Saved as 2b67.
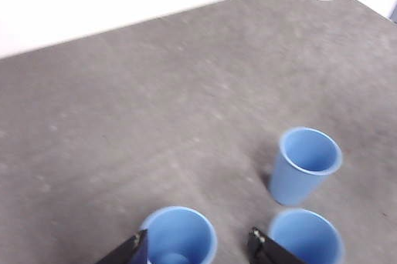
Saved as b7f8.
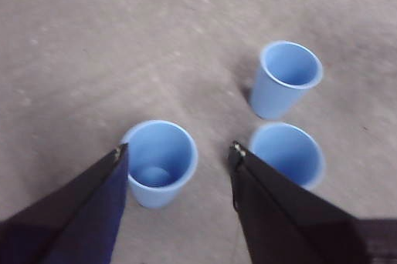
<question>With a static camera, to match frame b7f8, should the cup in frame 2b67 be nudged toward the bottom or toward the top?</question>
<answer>toward the top</answer>
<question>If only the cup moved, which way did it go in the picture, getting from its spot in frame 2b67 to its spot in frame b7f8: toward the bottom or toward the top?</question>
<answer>toward the top</answer>
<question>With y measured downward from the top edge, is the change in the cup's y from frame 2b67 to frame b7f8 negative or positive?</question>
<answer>negative</answer>
